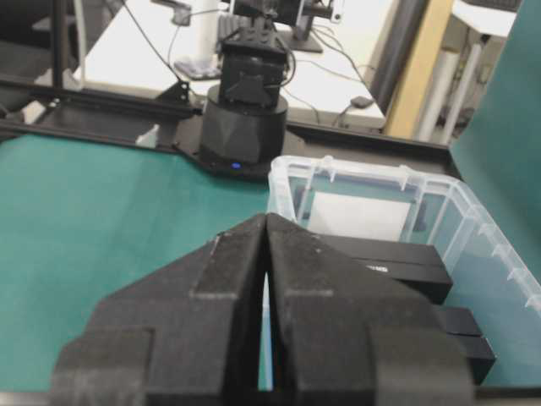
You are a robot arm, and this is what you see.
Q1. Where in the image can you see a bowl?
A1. I don't see any bowl in this image.

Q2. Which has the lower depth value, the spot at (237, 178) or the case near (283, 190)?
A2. the case near (283, 190)

